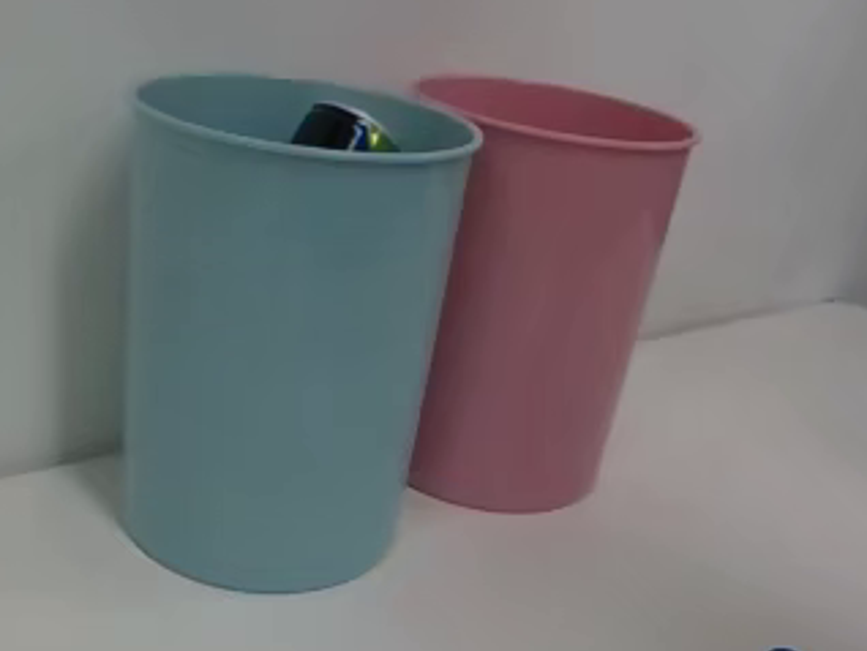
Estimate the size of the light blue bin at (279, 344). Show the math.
True size ≈ 26.4 cm
Edges: (261, 588), (312, 81)
Size in the image = √((312 − 261)² + (588 − 81)²) = 510 px
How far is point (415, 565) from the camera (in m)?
0.544
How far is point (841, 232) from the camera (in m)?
1.013
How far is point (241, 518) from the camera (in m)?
0.487
